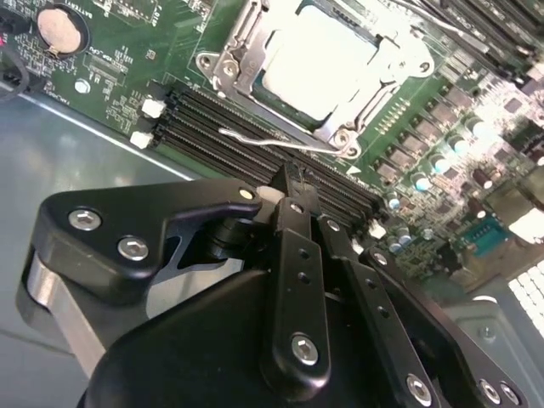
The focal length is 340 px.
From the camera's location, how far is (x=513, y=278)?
0.197 m

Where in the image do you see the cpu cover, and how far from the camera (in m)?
[242, 47], 0.160 m

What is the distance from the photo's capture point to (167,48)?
167 mm

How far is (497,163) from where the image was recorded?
0.195m

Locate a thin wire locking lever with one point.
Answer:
(272, 142)

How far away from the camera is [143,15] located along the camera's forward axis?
0.522 feet

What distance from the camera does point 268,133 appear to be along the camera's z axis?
0.625 ft

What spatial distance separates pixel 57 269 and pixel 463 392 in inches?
3.69

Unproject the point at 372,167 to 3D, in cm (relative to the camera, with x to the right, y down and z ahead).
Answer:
(6.1, -2.1, 20.0)

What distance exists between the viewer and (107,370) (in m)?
0.051

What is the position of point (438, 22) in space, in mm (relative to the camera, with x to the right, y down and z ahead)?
(77, -83, 153)

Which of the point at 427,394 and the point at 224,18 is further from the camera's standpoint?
the point at 224,18

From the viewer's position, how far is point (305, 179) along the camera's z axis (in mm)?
150

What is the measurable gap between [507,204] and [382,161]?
0.076 metres

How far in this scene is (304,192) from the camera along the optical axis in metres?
0.139

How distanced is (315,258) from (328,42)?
0.109 meters

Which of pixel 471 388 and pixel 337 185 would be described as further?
pixel 337 185

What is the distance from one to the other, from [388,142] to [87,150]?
16.7cm

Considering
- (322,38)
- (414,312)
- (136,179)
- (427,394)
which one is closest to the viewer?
(427,394)
